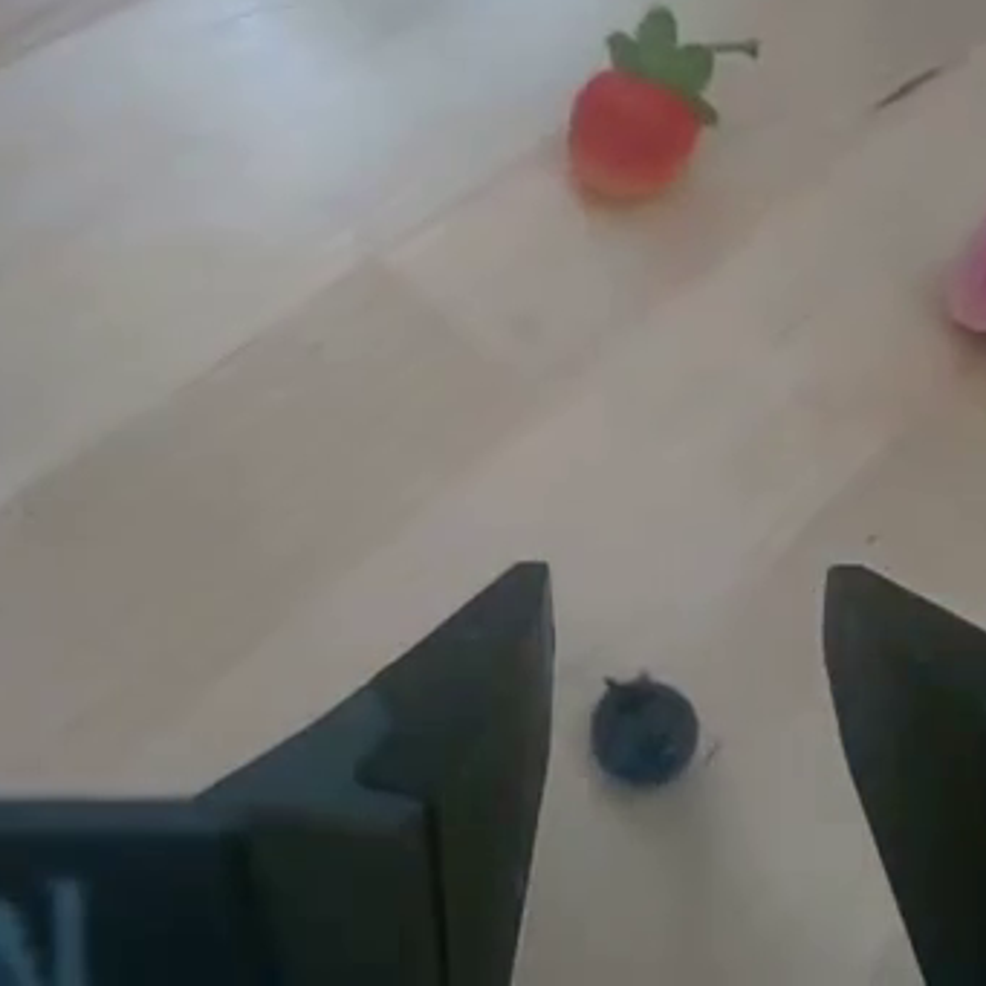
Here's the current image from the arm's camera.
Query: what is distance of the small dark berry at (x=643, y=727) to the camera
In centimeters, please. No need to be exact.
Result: Around 14 centimeters.
